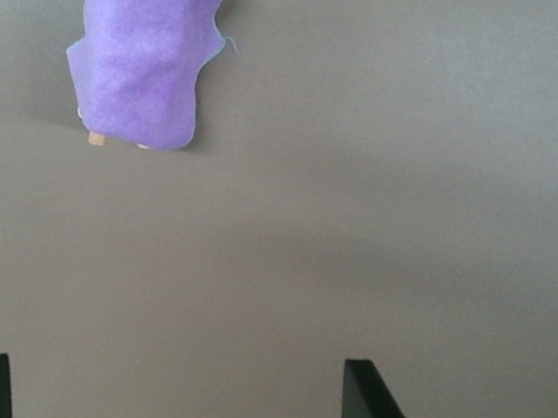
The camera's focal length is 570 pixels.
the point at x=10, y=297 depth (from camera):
0.605 meters
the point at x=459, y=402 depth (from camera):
0.714 meters
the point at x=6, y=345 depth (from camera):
0.618 meters
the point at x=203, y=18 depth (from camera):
0.486 meters
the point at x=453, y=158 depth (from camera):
0.637 meters
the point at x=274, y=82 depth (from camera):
0.589 meters
